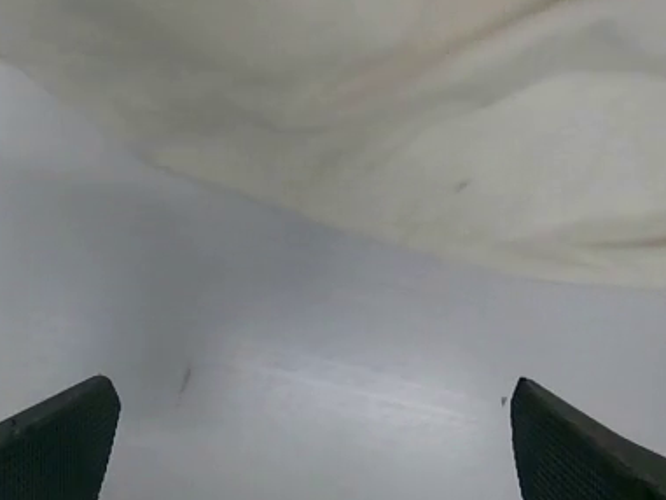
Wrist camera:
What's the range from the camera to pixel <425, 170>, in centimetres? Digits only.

26.6

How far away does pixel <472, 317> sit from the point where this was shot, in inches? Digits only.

11.7

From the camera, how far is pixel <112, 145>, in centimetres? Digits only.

22.6

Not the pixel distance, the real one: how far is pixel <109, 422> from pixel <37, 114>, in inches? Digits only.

4.5

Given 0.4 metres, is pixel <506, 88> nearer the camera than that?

Yes.

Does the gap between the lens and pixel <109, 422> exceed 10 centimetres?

Yes.

